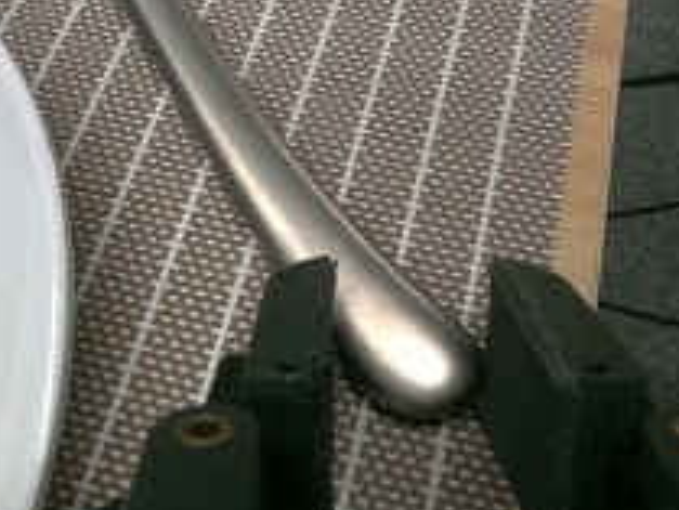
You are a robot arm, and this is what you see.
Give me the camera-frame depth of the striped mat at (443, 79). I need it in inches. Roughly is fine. That's 5in.
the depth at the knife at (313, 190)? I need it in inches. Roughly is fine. It's roughly 5in from the lens.
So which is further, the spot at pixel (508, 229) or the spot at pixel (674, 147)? The spot at pixel (674, 147) is more distant.
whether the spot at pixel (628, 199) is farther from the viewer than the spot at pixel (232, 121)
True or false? true
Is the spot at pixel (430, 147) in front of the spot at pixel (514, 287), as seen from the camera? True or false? false
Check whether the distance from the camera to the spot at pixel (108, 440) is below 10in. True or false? true
